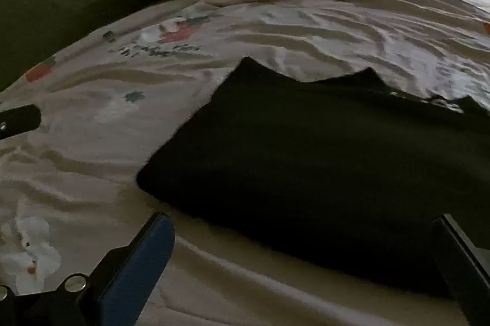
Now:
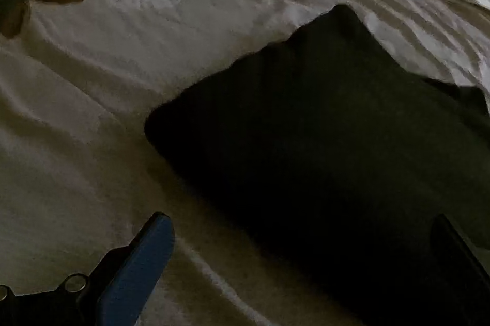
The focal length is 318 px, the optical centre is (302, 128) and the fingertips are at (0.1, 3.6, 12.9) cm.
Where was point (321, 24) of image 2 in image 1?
[231, 79]
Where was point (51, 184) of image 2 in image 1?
[100, 229]
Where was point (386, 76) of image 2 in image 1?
[291, 95]
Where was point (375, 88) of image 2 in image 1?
[284, 108]
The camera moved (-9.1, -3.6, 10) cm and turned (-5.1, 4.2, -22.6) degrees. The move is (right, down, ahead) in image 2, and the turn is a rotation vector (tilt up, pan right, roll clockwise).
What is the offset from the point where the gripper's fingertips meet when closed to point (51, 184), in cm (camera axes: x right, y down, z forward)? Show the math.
Match in image 1: (100, 229)
Lens distortion: too large to triangulate
Depth ≈ 11.2 cm
Right of the camera ≈ -11.7 cm
Down from the camera ≈ 2.6 cm
Offset = (right, down, depth) − fingertips = (-11.7, 2.6, 11.2) − (0.1, 3.6, 12.9) = (-11.8, -1.0, -1.7) cm
Between the fingers? no
